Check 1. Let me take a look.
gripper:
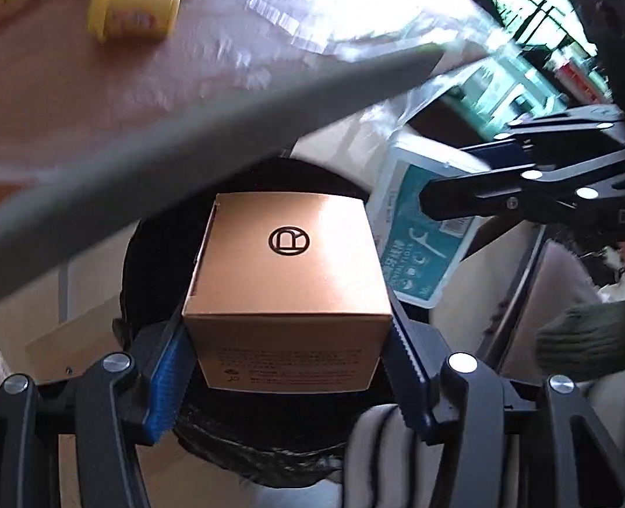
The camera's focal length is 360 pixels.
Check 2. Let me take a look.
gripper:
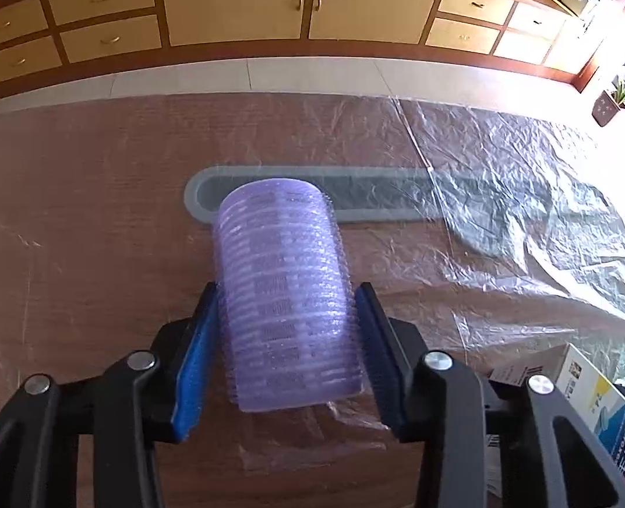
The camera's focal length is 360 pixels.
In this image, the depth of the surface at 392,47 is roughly 1426 mm.
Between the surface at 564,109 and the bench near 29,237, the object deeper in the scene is the surface at 564,109.
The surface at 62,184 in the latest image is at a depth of 134 mm.
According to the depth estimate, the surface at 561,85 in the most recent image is 1737 mm from the camera.
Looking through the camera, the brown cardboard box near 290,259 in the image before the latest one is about 108 mm away.
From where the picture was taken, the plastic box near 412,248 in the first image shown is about 182 mm away.
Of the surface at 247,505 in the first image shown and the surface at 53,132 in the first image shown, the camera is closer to the surface at 53,132 in the first image shown.
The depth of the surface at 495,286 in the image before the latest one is 1301 mm.
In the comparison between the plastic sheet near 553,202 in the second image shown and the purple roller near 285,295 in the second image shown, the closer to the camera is the purple roller.
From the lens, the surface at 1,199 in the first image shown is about 87 mm away.
